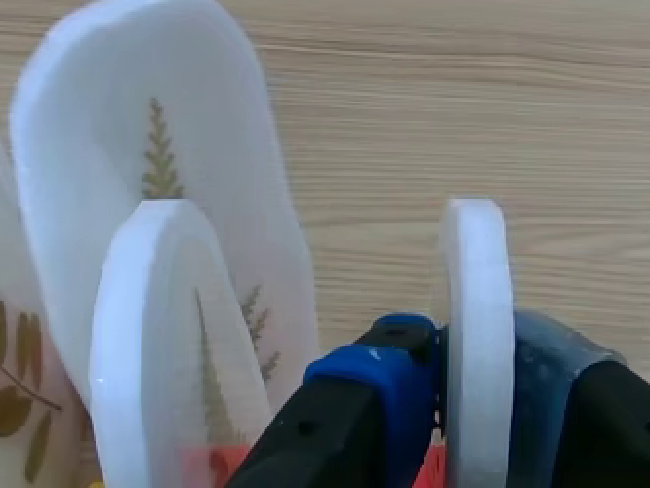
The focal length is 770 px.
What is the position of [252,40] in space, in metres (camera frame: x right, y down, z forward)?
(-0.026, -0.076, 0.301)

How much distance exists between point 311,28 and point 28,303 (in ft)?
0.588

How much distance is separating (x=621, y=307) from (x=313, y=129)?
11.7 centimetres

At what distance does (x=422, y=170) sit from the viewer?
0.251m

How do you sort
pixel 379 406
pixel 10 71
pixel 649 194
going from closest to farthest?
1. pixel 379 406
2. pixel 649 194
3. pixel 10 71

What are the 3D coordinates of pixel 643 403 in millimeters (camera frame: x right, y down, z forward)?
(46, 23, 105)

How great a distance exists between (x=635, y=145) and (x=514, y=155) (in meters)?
0.044

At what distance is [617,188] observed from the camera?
246 millimetres

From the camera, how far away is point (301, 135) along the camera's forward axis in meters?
0.263

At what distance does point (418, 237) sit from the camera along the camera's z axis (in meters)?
0.232

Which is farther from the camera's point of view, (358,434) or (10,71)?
(10,71)

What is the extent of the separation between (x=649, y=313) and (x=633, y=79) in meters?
0.113

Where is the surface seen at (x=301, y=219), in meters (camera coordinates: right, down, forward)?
(-0.007, -0.007, 0.237)

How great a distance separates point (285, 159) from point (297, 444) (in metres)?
0.163

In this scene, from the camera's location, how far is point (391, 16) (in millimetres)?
313

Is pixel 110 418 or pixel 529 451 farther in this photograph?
pixel 529 451

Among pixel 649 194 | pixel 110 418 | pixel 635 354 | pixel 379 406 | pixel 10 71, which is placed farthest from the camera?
pixel 10 71

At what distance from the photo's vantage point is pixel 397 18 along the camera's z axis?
312 millimetres

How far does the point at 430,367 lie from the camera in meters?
0.132

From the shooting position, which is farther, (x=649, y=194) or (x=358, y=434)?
(x=649, y=194)

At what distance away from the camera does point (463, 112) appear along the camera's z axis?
272 millimetres

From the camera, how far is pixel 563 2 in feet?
1.054
